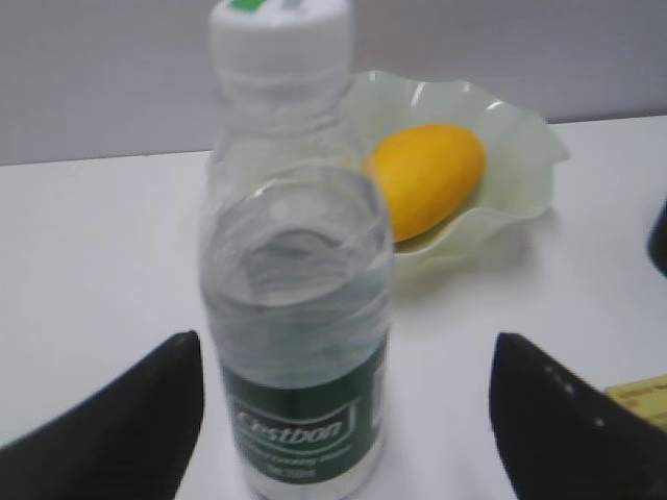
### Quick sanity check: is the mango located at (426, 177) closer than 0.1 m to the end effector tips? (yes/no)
No.

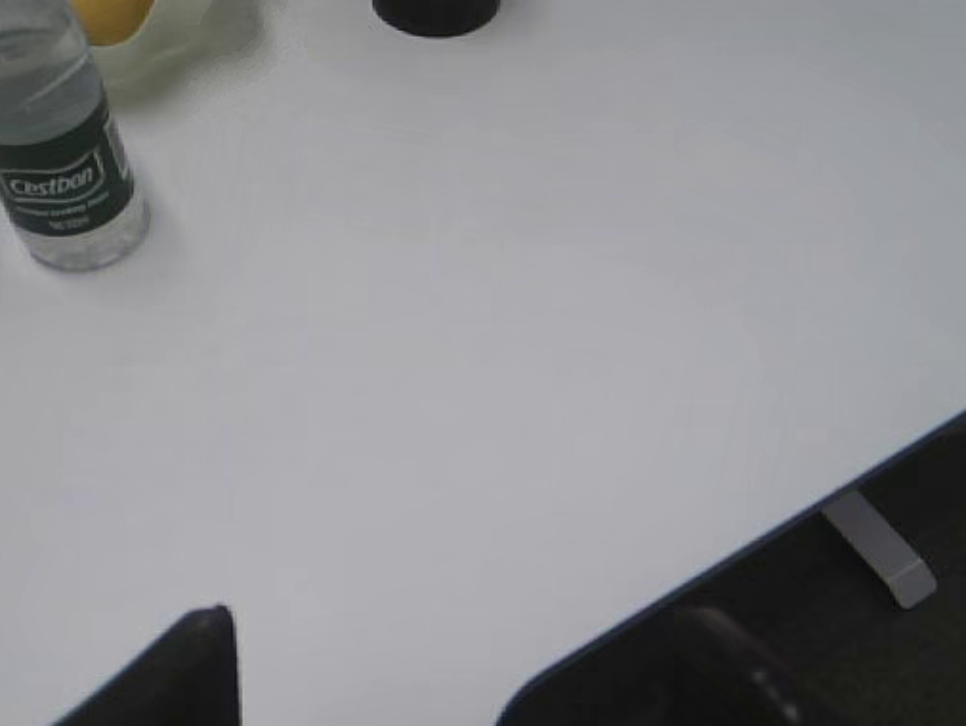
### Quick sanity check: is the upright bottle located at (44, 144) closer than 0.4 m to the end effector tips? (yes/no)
Yes.

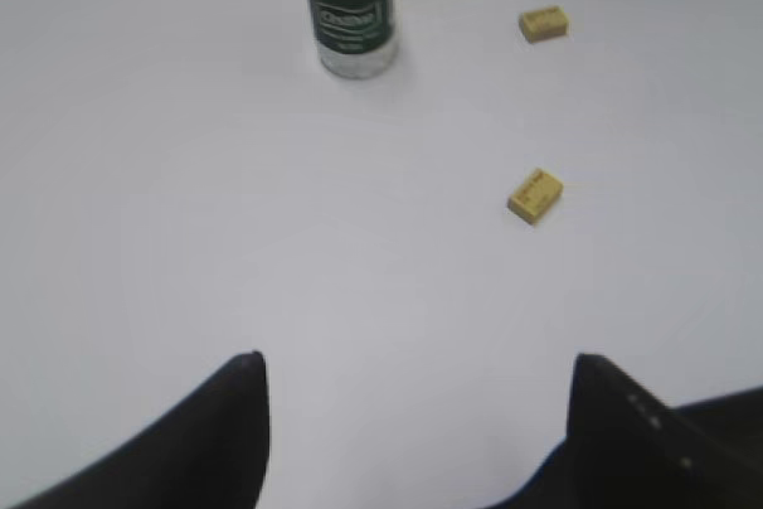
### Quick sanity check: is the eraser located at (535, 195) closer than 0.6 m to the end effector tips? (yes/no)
Yes.

